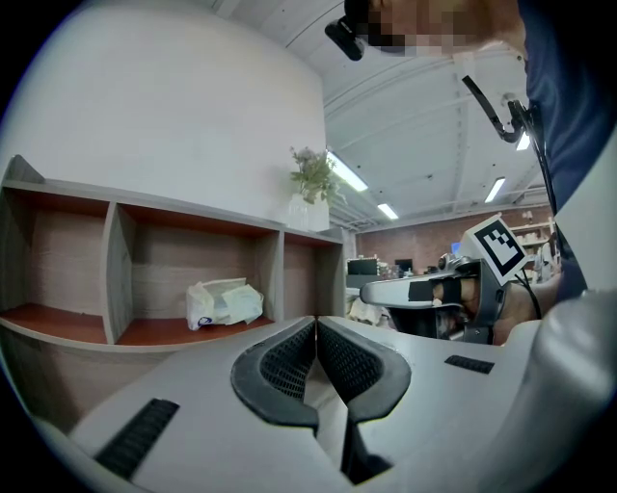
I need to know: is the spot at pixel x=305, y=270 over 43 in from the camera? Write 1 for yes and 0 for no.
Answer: 0
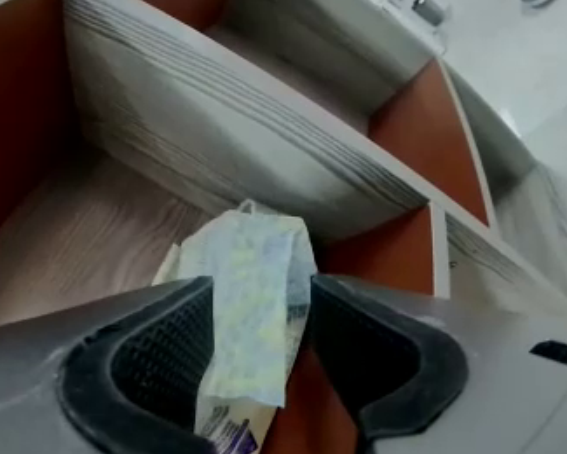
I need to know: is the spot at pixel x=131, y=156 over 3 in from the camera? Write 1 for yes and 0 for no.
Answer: 1
